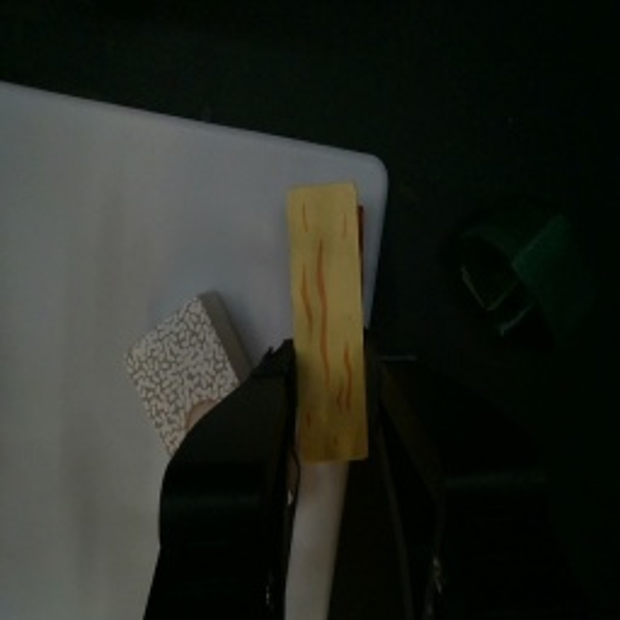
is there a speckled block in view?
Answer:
Yes, there's a speckled block left of the gripper.
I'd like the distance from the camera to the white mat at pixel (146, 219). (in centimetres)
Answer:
It's about 17.2 centimetres away.
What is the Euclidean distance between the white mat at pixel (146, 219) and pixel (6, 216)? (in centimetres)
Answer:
It comes to 7.1 centimetres.
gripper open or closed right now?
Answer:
It's closed on a block with wavy lines.
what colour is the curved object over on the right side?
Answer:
It's dark green.
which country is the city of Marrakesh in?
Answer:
Morocco
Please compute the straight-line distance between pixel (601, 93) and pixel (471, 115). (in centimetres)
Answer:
My estimate is 5.4 centimetres.
